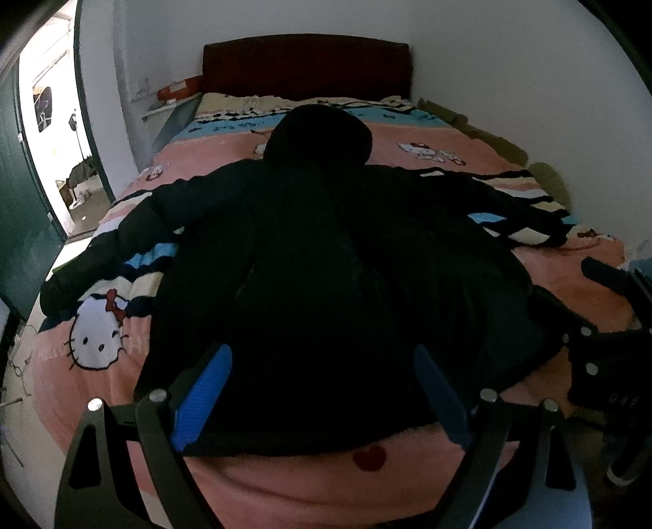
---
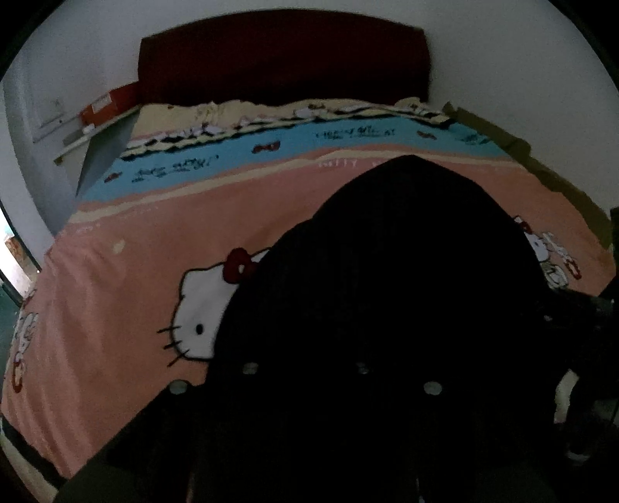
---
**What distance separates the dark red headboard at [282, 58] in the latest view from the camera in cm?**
76.5 cm

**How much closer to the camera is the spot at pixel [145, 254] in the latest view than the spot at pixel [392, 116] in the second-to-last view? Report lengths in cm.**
88.9 cm

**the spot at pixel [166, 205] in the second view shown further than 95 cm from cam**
No

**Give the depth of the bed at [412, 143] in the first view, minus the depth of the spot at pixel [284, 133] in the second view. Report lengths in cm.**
25.2 cm

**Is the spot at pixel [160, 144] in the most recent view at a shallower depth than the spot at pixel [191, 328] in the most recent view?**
No

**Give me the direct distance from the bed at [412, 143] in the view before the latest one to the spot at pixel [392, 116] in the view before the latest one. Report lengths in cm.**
46.3 cm

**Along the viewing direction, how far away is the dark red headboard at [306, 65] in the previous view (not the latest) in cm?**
123.7 cm

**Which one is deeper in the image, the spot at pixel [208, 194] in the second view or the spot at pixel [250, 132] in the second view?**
The spot at pixel [250, 132] in the second view

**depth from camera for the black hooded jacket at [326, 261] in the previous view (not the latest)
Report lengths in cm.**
29.6 cm

